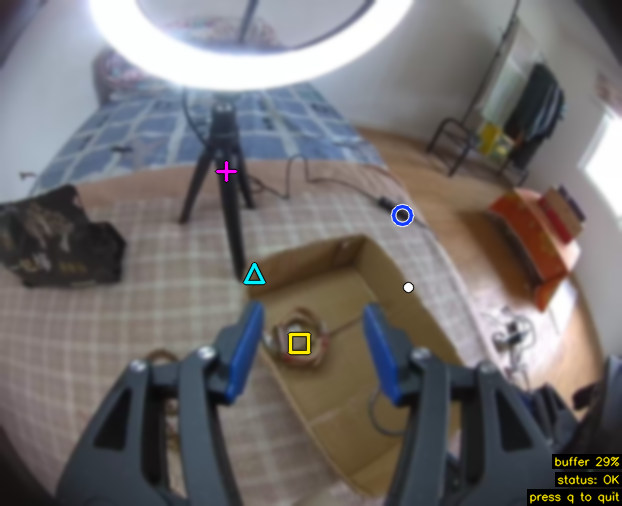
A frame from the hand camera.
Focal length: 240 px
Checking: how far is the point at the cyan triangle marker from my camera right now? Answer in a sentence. The depth of the point at the cyan triangle marker is 0.246 meters.
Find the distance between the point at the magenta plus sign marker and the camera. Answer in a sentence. The point at the magenta plus sign marker lies at roughly 0.226 meters from the camera.
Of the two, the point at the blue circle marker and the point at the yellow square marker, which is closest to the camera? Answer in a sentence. Looking at the point at the blue circle marker and the point at the yellow square marker, the camera sits closer to the point at the yellow square marker.
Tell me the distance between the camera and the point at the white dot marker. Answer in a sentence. The range from the camera to the point at the white dot marker is 0.265 meters.
